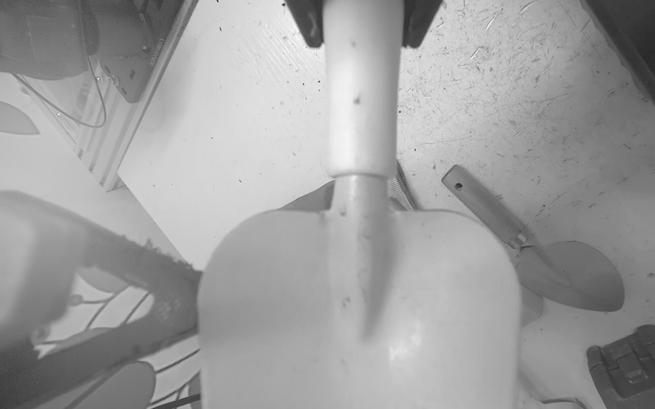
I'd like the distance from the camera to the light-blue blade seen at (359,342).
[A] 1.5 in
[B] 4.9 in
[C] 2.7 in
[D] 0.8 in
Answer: [C] 2.7 in
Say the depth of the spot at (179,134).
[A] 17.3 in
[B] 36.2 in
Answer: [A] 17.3 in
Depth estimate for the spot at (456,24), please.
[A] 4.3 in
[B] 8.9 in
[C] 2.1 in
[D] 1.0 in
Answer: [B] 8.9 in
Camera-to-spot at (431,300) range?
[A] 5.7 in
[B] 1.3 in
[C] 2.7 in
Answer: [C] 2.7 in
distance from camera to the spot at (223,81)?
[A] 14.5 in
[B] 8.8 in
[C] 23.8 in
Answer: [A] 14.5 in
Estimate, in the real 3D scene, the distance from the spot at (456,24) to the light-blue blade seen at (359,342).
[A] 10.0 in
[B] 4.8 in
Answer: [A] 10.0 in
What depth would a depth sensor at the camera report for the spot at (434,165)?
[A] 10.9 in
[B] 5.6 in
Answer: [A] 10.9 in
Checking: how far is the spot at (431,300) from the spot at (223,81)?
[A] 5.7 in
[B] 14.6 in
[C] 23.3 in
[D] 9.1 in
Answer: [B] 14.6 in
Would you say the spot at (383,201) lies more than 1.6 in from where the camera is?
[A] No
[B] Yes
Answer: [B] Yes
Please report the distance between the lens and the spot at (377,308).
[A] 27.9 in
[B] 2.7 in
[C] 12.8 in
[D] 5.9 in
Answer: [B] 2.7 in
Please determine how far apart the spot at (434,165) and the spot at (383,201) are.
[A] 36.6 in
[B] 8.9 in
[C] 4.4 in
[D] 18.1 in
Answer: [B] 8.9 in
